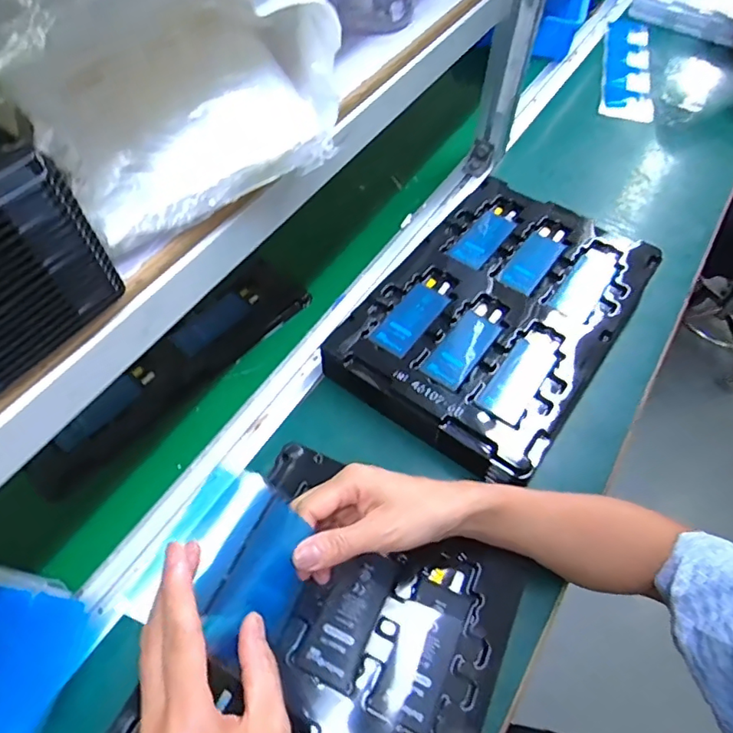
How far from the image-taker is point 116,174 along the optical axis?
0.34 metres

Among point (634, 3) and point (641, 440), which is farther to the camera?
point (641, 440)

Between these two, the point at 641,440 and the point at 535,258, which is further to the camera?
the point at 641,440

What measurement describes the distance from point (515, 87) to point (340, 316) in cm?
35.6

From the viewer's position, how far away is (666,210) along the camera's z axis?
71.1 centimetres

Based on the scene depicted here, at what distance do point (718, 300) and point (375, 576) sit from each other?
1.34 meters

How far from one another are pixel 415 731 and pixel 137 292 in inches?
13.79

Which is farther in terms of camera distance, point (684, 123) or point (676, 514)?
point (676, 514)

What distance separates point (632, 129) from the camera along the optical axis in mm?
818

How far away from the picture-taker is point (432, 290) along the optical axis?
1.881 feet

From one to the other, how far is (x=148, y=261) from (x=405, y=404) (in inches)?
10.22

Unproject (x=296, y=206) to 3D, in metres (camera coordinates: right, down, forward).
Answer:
(-0.059, -0.136, 0.455)

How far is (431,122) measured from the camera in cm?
70.6

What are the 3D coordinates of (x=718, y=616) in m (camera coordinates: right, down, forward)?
(0.237, 0.168, 0.361)

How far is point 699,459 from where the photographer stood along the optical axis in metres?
1.44

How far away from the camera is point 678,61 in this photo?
0.97 meters

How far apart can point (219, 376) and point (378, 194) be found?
13.53 inches

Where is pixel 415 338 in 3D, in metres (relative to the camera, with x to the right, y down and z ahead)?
(0.050, -0.028, 0.537)

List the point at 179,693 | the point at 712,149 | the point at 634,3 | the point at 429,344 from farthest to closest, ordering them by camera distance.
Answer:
the point at 634,3
the point at 712,149
the point at 429,344
the point at 179,693

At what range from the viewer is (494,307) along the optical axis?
1.857 ft

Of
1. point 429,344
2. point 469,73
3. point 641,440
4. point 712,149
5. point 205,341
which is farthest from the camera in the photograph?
point 641,440

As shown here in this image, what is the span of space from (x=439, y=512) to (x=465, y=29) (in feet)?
1.75

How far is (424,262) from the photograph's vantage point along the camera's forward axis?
0.59 meters
